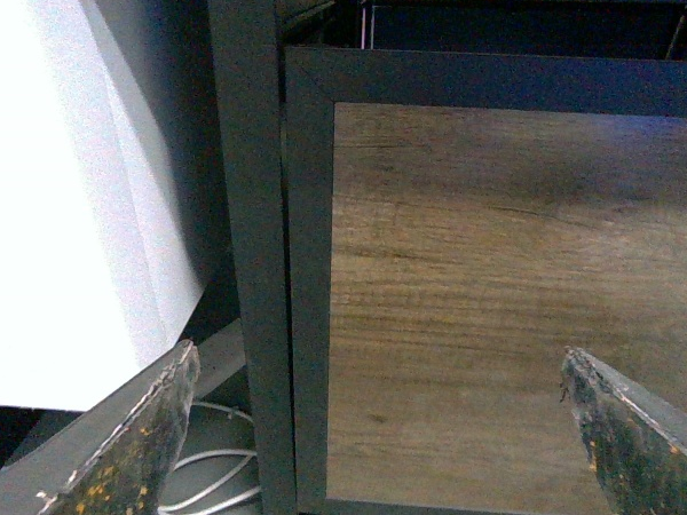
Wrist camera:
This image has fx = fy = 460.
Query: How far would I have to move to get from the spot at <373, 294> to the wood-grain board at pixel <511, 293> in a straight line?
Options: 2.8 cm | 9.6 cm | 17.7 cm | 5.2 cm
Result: 9.6 cm
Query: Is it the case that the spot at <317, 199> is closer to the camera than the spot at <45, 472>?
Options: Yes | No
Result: No
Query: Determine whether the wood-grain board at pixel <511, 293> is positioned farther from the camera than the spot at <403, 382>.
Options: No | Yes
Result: No
